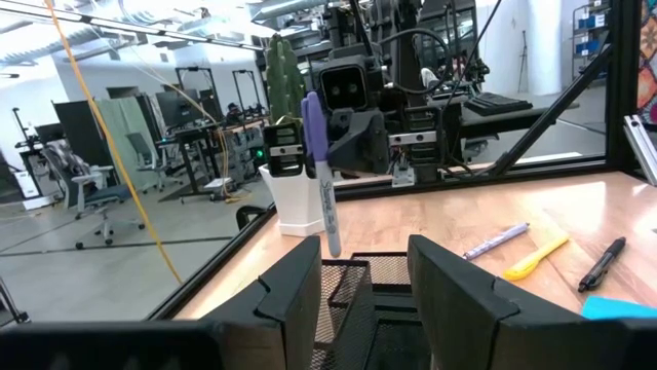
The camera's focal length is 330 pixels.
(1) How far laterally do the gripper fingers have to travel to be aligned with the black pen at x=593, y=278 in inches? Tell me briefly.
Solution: Probably 10.9 inches to the right.
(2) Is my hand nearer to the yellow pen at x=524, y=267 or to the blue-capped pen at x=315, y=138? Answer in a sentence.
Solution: Go with the blue-capped pen.
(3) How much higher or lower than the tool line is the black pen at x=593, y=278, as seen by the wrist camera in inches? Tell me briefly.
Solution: 6.3 inches down.
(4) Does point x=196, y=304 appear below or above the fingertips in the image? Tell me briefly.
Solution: In the image, point x=196, y=304 is below the fingertips.
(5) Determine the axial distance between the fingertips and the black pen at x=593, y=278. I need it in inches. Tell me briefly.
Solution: 8.2 inches ahead.
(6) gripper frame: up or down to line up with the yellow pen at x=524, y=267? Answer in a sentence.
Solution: Move the gripper down.
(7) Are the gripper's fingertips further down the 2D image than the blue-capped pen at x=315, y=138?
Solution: Yes.
